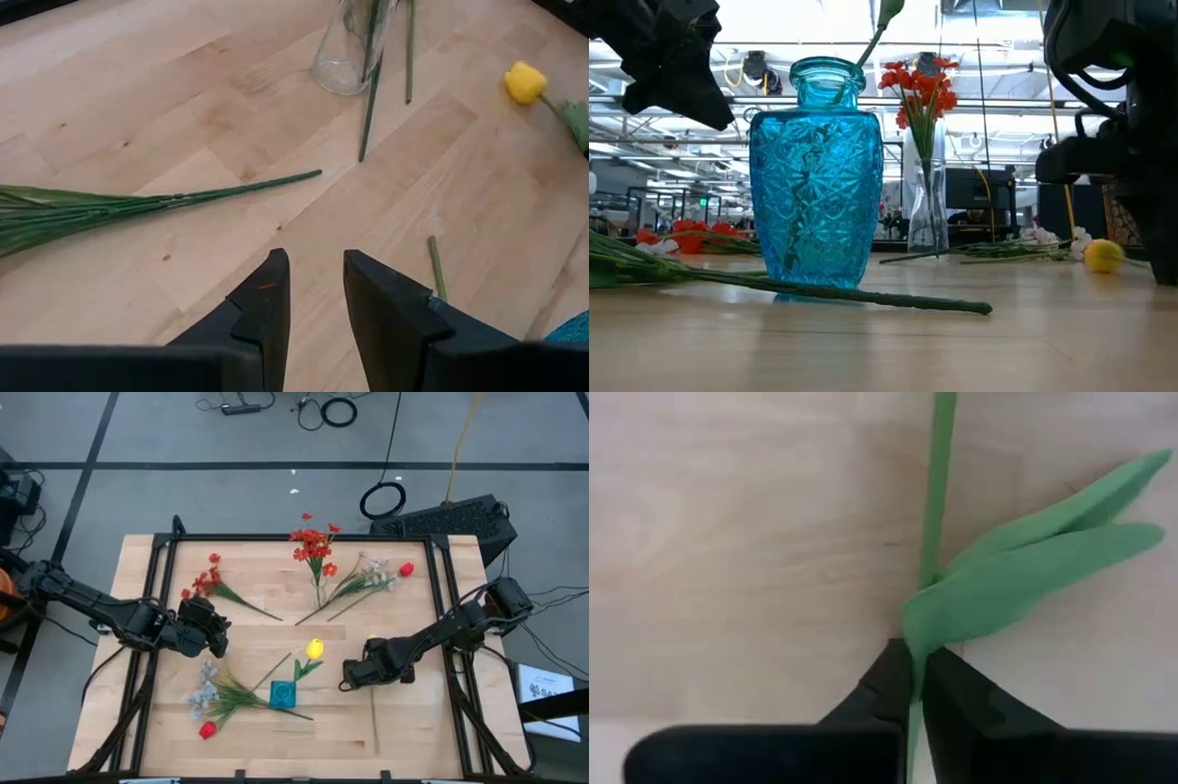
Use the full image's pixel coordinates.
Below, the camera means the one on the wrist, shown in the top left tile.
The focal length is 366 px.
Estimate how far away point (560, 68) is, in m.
0.46
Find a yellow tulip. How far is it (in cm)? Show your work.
Pixel: (526, 82)
Opposite edges: (509, 70), (539, 97)
Size in the image = sqrt((539 - 509)^2 + (97 - 70)^2) = 40 px
Real size: about 4.5 cm
Distance = focal length * real size / size in the image = 366 * 4.5 / 40 = 41.2 cm
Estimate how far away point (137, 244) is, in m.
0.26
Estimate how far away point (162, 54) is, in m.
0.34
